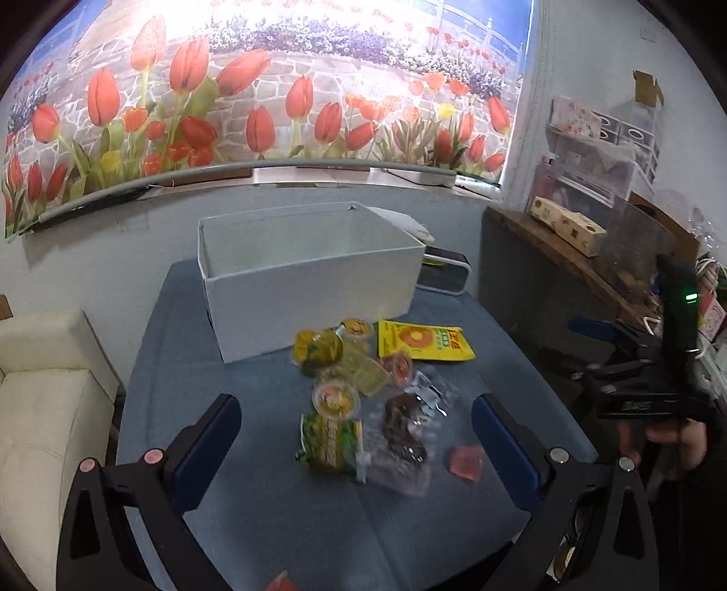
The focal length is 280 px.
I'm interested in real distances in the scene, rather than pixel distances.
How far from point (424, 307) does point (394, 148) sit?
1.352 ft

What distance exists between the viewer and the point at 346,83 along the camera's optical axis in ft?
1.448

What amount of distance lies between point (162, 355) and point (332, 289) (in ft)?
0.807

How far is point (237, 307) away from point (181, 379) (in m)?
0.121

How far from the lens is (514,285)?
105.0 cm

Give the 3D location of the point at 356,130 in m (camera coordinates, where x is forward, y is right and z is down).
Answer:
(0.530, -0.004, -0.413)

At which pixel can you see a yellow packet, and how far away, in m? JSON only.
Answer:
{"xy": [422, 341], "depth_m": 0.370}

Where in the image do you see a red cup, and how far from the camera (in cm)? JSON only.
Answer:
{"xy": [465, 461], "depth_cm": 24.4}

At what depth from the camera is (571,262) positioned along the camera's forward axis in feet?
1.664

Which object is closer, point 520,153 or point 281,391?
point 281,391

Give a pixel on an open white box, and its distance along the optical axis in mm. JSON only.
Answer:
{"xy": [309, 268], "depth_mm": 298}

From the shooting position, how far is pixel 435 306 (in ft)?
1.546

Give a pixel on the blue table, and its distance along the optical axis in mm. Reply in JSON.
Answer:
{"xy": [191, 363], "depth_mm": 304}

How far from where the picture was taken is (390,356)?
1.039ft

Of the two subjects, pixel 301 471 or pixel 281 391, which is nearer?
pixel 301 471

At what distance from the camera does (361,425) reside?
0.917 feet

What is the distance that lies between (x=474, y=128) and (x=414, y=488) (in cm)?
85.1

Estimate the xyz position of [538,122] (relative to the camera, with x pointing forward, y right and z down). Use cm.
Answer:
(59.1, 57.2, -61.2)

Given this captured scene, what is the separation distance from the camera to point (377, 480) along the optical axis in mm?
231

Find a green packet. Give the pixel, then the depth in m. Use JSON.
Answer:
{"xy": [331, 441], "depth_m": 0.238}

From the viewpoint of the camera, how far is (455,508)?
211 millimetres

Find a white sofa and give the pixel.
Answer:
[41,409]

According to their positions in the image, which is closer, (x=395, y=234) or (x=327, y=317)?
(x=327, y=317)
